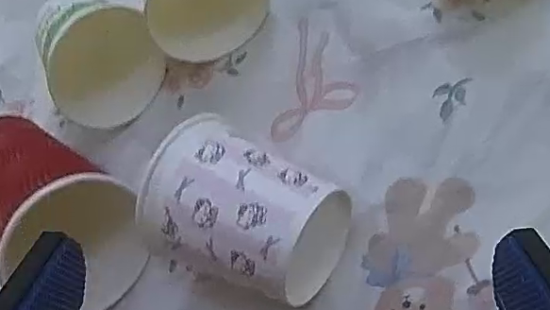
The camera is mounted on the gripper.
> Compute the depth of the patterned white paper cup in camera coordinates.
~8.6 in
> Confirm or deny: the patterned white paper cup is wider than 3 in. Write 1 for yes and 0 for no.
0
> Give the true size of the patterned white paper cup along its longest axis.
~3.6 in
